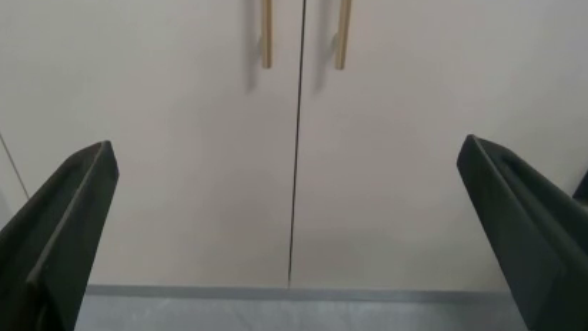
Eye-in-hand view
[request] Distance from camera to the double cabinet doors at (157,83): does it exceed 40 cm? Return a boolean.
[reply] True
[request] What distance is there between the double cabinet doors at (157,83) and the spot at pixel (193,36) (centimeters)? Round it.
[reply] About 8 cm, straight-line.
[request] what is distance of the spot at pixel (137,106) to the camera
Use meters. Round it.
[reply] Looks like 0.57 m.
